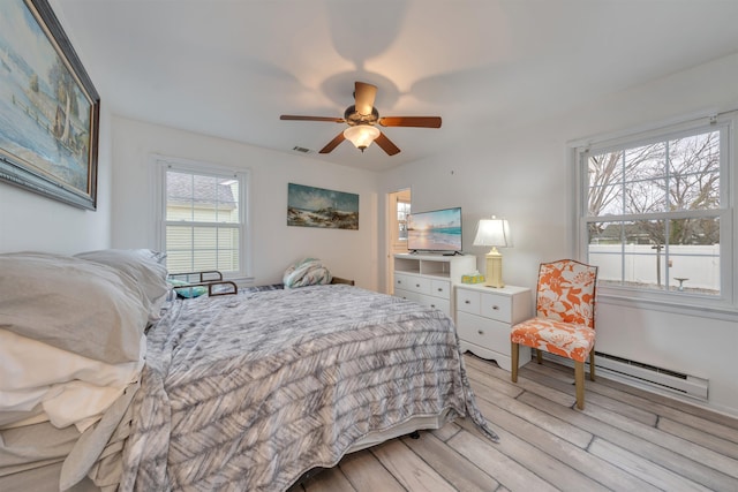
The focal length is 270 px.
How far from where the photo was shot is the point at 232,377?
1.10 meters

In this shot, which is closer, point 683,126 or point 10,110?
point 10,110

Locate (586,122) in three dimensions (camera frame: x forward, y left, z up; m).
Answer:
(2.51, -2.04, 1.16)

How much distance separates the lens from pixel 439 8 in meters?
1.47

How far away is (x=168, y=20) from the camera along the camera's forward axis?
5.16 ft

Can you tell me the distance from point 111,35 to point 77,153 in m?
0.79

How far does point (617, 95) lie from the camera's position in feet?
7.64

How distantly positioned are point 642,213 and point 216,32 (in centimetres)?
350

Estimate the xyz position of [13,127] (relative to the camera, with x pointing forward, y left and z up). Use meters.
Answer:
(1.00, 1.33, 0.45)

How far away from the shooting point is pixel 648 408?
6.30 feet

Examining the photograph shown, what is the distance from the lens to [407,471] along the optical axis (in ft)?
4.64

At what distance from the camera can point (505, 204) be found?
3.11 meters

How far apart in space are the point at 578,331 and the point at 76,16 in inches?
156

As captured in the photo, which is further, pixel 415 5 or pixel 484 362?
pixel 484 362

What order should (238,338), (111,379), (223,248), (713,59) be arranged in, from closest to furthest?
(111,379) → (238,338) → (713,59) → (223,248)

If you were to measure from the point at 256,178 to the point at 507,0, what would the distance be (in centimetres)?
315

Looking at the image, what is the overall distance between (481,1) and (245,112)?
7.21 ft

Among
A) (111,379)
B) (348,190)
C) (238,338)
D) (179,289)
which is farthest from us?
(348,190)

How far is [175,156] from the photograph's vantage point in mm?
3066

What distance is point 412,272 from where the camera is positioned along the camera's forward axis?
148 inches

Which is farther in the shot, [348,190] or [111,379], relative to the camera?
[348,190]

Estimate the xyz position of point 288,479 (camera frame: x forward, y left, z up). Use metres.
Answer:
(1.18, 0.35, -1.03)

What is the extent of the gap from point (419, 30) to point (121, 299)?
6.63 feet
